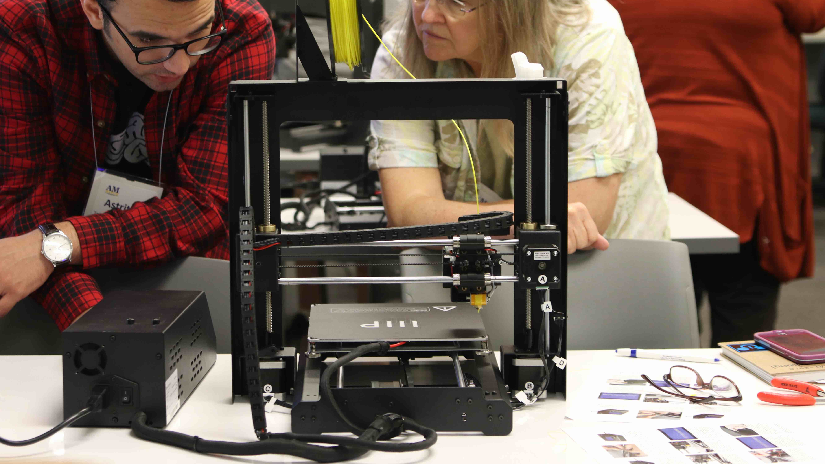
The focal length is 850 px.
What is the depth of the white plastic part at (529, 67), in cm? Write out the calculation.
Edges: (513, 67), (543, 67)
Real size ~ 4.0 cm
Apparent size = 543 - 513 = 30 px
Distance = focal length * real size / apparent size = 850 * 4.0 / 30 = 113.3 cm
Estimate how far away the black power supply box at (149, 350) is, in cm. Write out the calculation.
Edges: (62, 356), (217, 356)
Real size ~ 19.2 cm
Apparent size = 217 - 62 = 155 px
Distance = focal length * real size / apparent size = 850 * 19.2 / 155 = 105.3 cm
